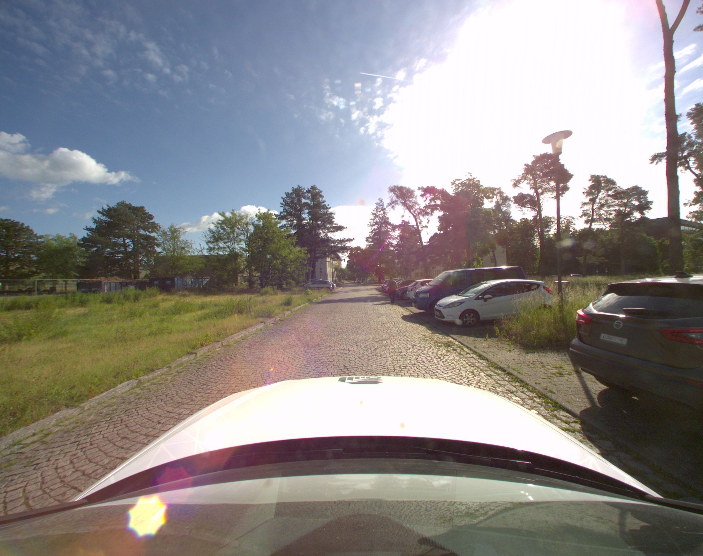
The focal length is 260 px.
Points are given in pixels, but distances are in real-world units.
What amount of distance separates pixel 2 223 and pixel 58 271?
20.6 metres

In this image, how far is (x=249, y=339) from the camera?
7.63 meters

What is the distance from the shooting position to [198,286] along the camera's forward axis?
29.9m

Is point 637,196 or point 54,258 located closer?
point 637,196

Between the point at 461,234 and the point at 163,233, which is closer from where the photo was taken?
the point at 461,234

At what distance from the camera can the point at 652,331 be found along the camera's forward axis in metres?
2.63

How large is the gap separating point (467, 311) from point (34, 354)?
35.6 feet

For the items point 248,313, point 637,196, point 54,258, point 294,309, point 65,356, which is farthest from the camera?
point 54,258

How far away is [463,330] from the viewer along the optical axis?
26.0 ft

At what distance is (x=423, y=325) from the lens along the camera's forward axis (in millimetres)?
8965

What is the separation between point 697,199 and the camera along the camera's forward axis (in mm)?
67461

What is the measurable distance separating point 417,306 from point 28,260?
89.0m

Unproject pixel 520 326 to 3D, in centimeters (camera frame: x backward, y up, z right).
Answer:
(-648, -121, 403)

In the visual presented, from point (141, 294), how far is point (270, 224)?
16516mm

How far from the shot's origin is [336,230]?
54.6 metres

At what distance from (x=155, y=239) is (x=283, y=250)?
4007cm

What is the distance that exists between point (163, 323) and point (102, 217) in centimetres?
6580

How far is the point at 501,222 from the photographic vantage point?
68190 mm

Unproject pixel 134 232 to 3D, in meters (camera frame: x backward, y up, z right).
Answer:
(-56.11, 9.19, -47.30)

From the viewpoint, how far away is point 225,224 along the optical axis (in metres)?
31.0

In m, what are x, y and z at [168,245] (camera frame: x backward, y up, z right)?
(-57.33, 6.69, -41.07)

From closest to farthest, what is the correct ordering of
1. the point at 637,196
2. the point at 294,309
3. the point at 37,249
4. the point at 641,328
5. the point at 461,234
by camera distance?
the point at 641,328 < the point at 294,309 < the point at 461,234 < the point at 637,196 < the point at 37,249

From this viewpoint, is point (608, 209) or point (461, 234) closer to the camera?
point (461, 234)
